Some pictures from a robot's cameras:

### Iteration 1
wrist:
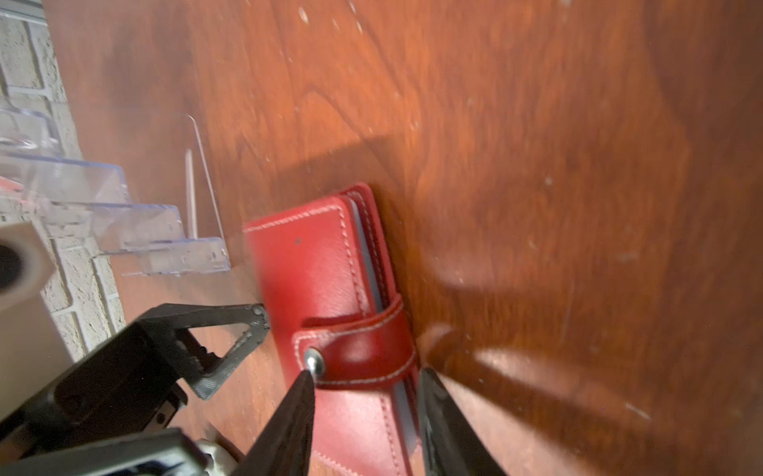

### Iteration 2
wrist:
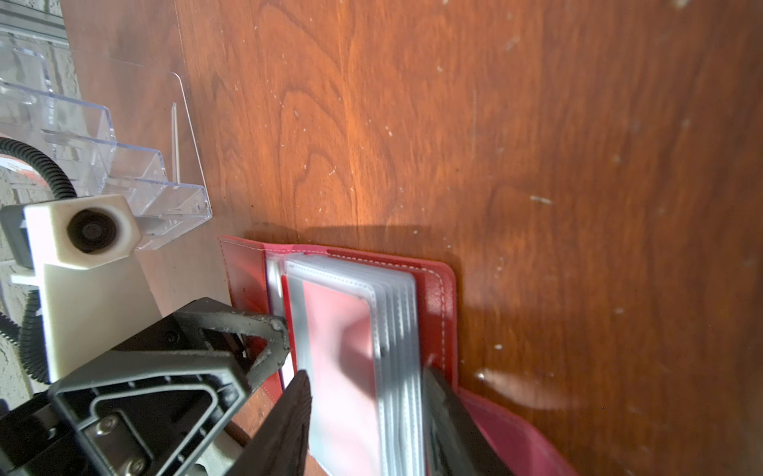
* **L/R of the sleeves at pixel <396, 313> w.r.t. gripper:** Right.
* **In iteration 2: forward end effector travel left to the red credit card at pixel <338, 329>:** 1 cm.
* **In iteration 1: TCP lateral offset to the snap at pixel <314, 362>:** Left by 2 cm.
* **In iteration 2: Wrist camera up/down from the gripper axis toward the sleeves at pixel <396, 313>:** Up.
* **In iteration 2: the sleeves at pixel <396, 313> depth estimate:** 9 cm.
